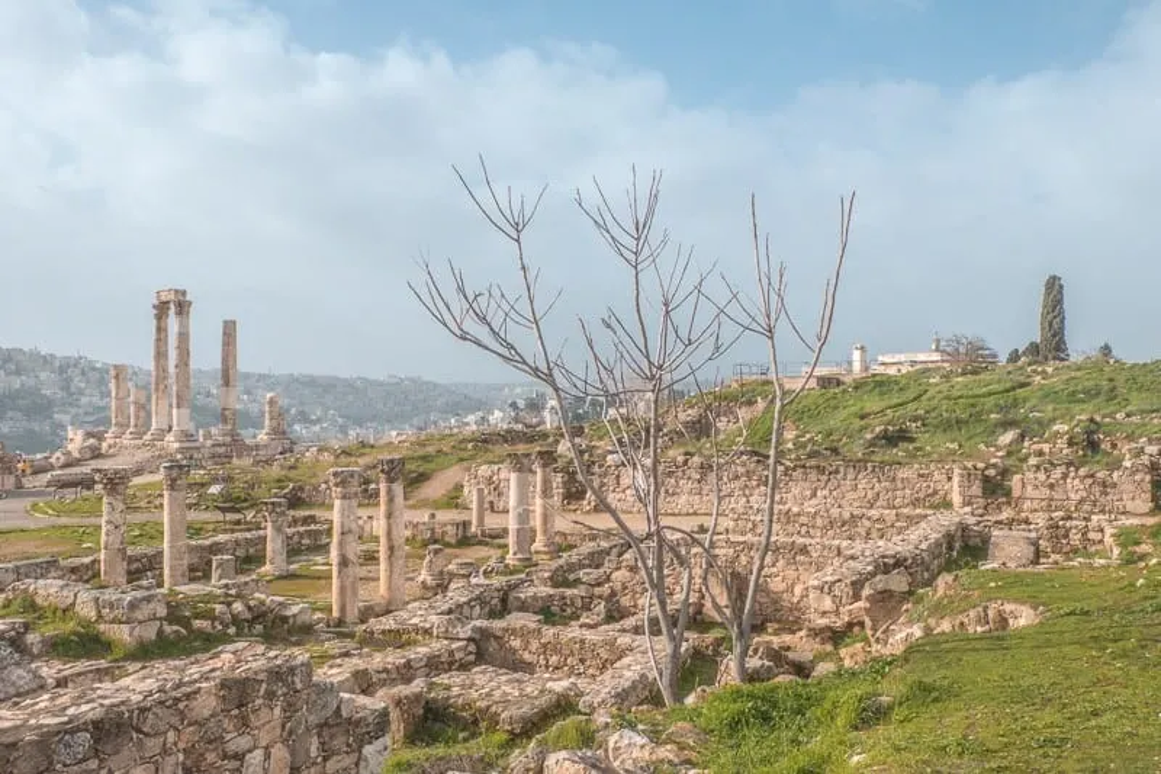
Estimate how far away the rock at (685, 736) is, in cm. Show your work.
Endpoints: (667, 728), (706, 743)
Actual size ≈ 34.2 cm
Size in the image = √((706 - 667)² + (743 - 728)²) = 42 px
Focal length ≈ 900 px
Depth = focal length · actual size / size in the image = 900 · 34.2 / 42 = 732.9 cm
